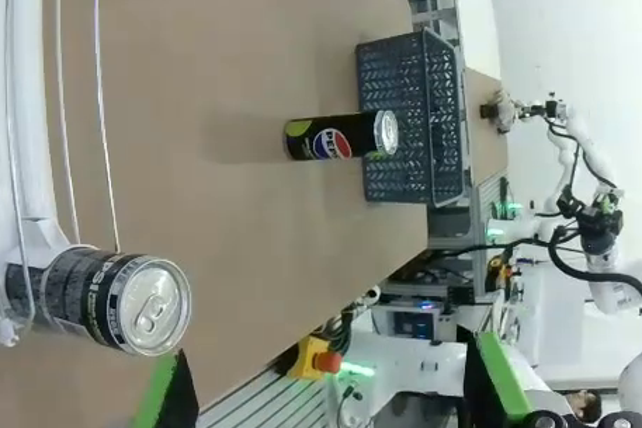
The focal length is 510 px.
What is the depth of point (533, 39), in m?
4.105
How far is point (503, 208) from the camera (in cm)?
315.5
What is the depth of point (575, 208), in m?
1.005
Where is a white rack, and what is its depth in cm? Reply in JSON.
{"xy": [9, 215], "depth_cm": 32.3}
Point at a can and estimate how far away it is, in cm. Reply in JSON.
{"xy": [368, 132], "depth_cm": 58.8}
